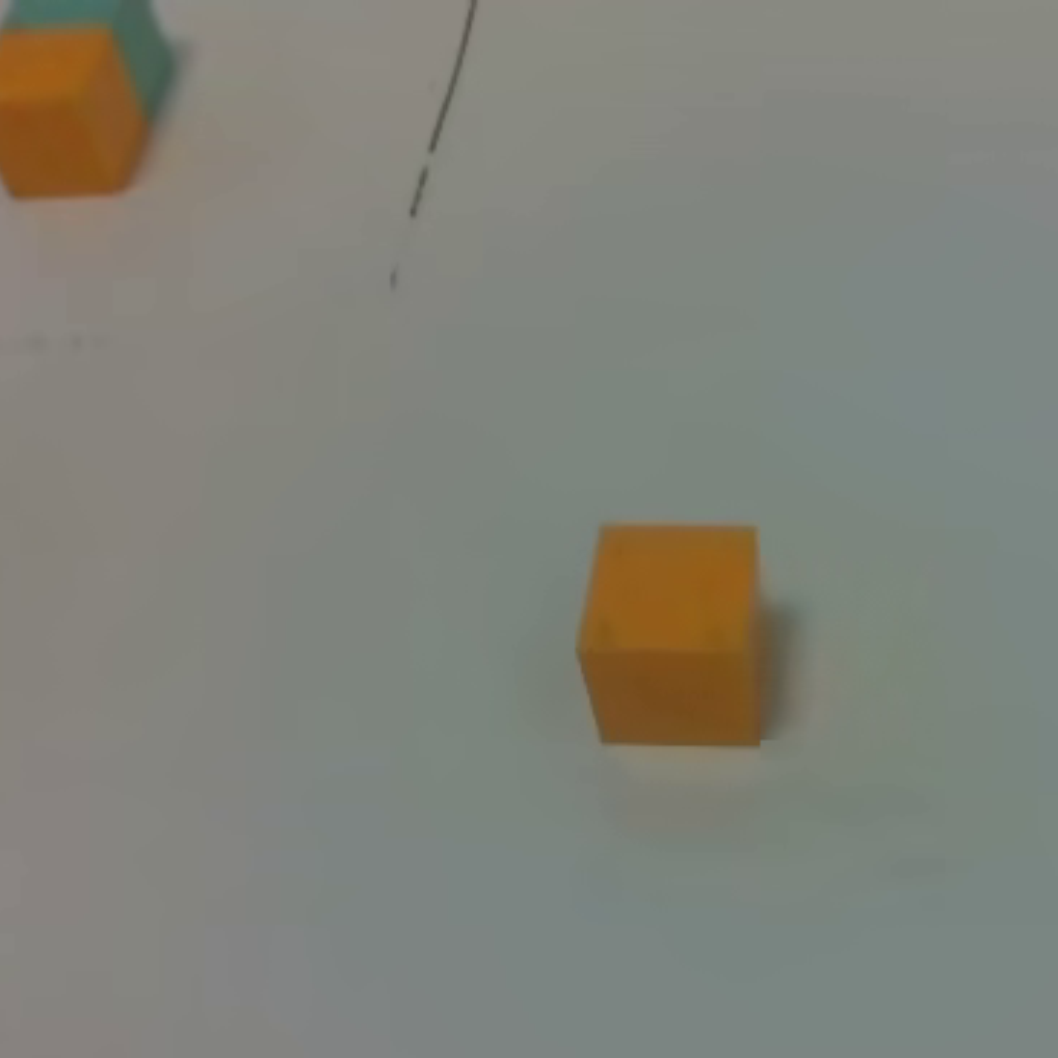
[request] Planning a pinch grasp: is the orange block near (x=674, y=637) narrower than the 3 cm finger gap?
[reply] nope
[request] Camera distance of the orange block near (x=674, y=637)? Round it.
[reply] 41 cm
